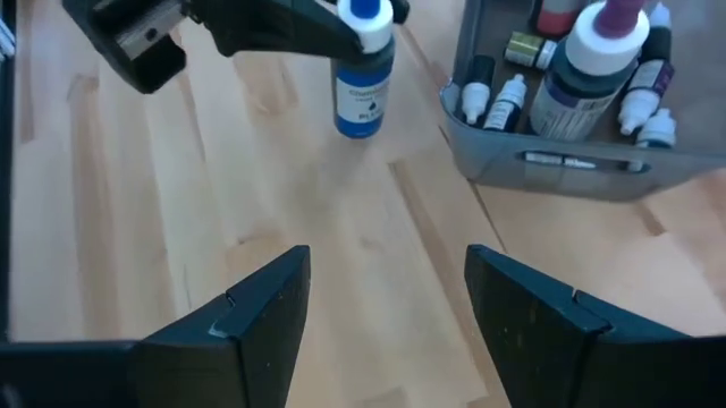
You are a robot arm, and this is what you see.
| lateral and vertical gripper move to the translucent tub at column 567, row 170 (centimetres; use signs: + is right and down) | (9.7, -0.5) |
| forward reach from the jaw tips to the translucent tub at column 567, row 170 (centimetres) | 9.1 |
